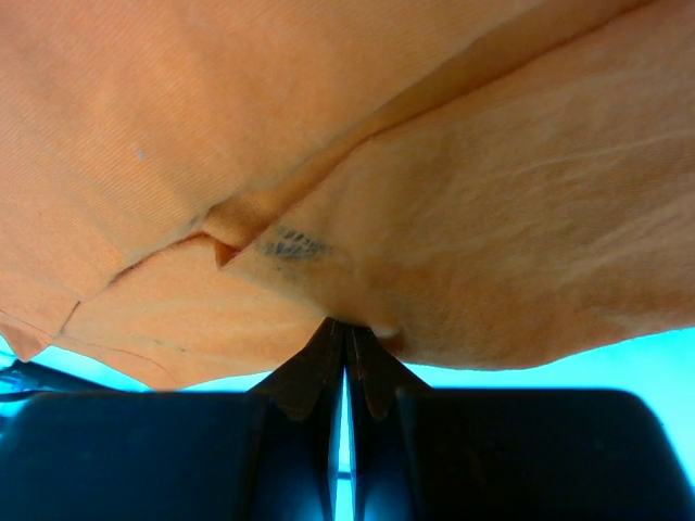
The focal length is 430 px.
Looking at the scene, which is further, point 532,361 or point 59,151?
point 532,361

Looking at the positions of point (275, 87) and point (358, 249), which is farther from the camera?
point (358, 249)

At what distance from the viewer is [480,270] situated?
108 mm

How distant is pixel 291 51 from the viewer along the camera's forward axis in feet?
0.233

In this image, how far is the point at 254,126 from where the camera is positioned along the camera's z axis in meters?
0.081

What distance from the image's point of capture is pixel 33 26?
0.239ft

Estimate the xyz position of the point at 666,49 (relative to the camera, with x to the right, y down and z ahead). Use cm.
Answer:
(5.0, -3.2, 6.5)

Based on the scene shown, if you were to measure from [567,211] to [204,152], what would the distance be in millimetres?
77

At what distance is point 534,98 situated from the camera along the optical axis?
0.073 meters

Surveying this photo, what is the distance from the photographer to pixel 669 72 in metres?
0.067

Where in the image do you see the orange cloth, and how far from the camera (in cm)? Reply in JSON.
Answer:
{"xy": [456, 195], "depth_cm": 9.2}

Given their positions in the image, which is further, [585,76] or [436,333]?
[436,333]

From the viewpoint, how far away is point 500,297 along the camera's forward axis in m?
0.113

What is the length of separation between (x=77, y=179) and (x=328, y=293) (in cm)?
6.7

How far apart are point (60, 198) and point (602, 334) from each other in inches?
5.53

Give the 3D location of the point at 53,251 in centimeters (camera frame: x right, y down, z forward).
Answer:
(-8.4, -0.2, 12.3)

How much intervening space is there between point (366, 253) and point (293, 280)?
0.023 meters

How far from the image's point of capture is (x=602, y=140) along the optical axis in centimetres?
7.9
